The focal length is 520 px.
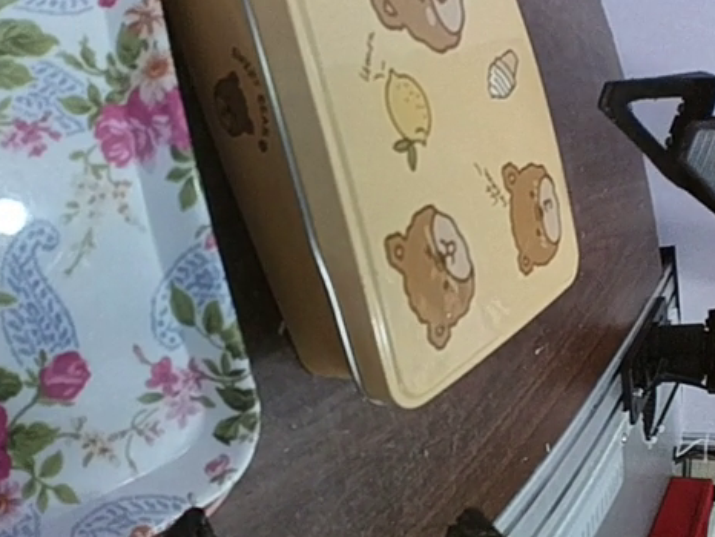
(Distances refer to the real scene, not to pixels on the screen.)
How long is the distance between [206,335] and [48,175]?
2.36 inches

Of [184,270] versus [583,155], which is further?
[583,155]

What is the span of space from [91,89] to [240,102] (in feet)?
0.14

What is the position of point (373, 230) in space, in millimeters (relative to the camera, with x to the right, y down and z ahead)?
(4, -9, 126)

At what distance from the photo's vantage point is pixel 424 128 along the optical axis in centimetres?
14.3

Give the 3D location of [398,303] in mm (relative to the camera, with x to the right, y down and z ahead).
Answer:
(11, 9, 133)

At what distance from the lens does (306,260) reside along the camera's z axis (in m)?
0.15

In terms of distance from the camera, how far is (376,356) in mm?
131

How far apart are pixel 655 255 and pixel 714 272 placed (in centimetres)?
13.7

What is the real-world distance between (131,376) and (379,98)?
9.8cm

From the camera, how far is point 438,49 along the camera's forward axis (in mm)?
148

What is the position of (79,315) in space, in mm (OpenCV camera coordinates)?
(-70, 12, 116)

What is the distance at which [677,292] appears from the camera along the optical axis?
65.8 centimetres

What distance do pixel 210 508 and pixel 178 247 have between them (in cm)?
7.2

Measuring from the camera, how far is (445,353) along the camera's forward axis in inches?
5.81

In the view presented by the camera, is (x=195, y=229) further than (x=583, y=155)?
No

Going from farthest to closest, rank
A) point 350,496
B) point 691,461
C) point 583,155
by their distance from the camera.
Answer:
point 691,461
point 583,155
point 350,496

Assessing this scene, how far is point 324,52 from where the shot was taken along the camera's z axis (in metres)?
0.12

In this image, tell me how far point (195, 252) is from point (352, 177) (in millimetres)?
46

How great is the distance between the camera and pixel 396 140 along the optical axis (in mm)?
134

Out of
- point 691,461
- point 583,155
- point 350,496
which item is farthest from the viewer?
point 691,461

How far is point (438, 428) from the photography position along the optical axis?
22.8 cm

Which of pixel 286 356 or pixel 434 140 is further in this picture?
pixel 286 356
